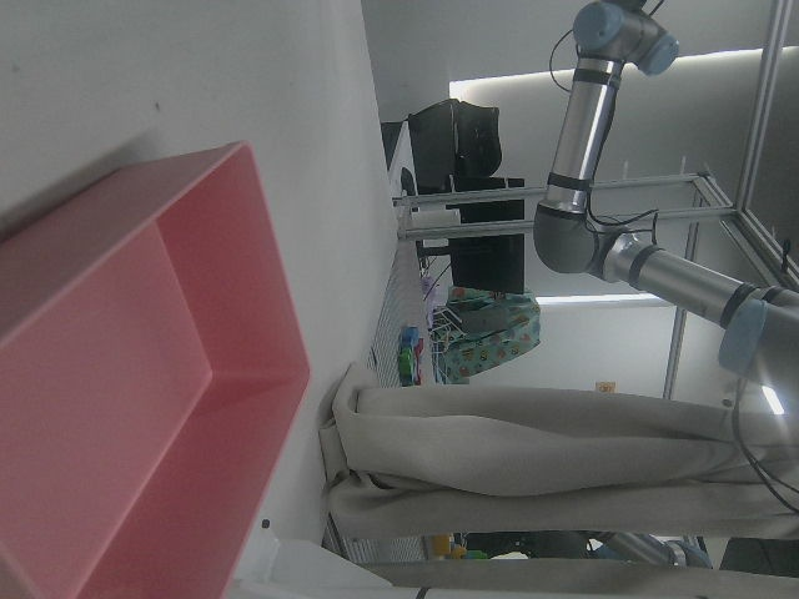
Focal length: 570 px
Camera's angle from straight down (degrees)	80°
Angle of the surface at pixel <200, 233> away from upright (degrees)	0°
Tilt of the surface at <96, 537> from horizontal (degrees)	1°
